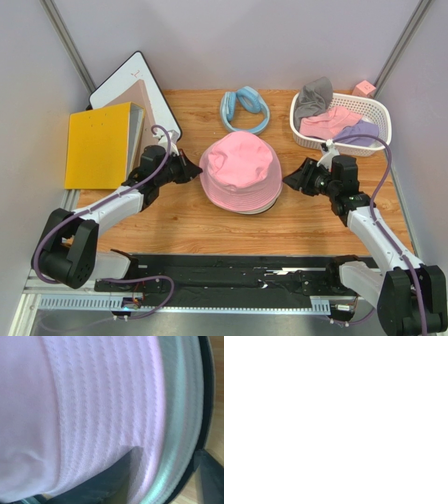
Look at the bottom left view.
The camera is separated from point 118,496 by 3.8 inches.
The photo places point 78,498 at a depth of 3.2 inches.
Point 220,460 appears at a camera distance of 9.6 inches.
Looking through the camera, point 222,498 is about 2.9 inches away.
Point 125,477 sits 4.4 inches from the camera.
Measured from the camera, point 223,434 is 9.5 inches away.
